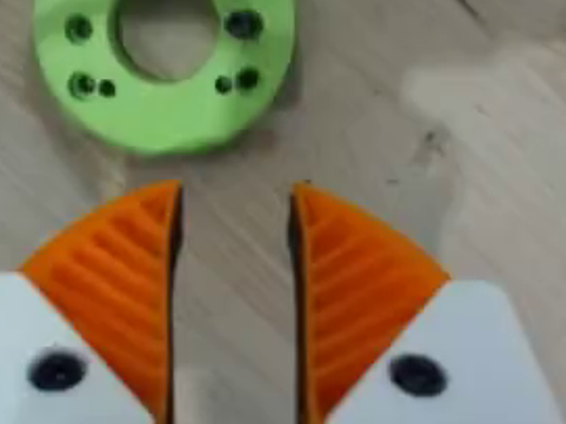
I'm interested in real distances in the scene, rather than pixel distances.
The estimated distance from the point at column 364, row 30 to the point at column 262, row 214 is 3 in.
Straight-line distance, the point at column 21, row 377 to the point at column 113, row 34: 6 in.
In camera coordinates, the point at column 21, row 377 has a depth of 5 in.
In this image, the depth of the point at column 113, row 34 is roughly 10 in.
